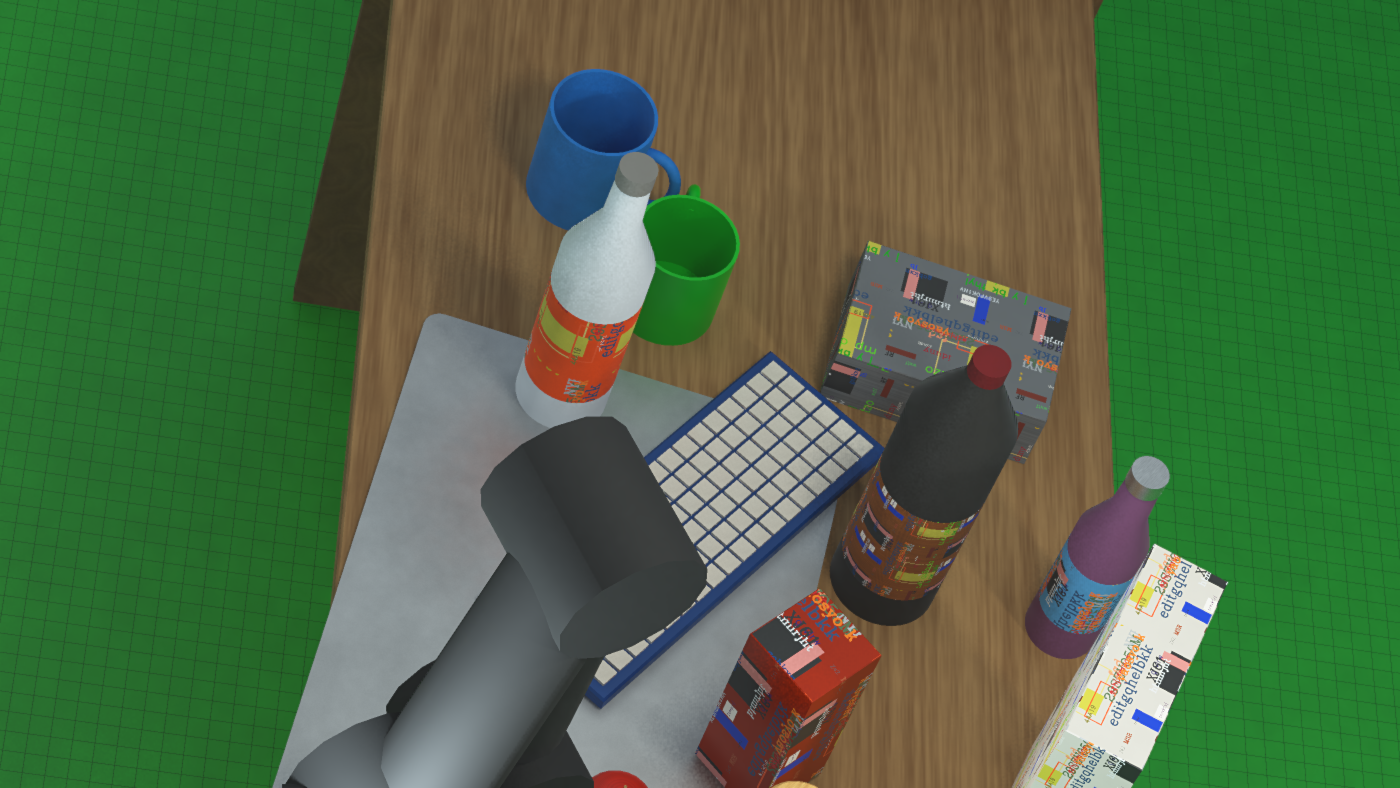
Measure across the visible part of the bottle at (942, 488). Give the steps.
Real size ≈ 8.7 cm
Endpoints: (880, 458), (981, 508)
Size in pixels = √((981 − 880)² + (508 − 458)²) = 113 px
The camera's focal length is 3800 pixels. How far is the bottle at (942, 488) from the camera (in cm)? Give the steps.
Depth = focal length × real size ÷ size in pixels = 3800 × 8.7 ÷ 113 = 292.6 cm
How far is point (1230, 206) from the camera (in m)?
4.273
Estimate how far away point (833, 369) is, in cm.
312.6
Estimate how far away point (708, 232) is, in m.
3.151
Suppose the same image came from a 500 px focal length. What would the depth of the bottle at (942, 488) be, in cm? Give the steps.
Depth = focal length × real size ÷ size in pixels = 500 × 8.7 ÷ 113 = 38.5 cm
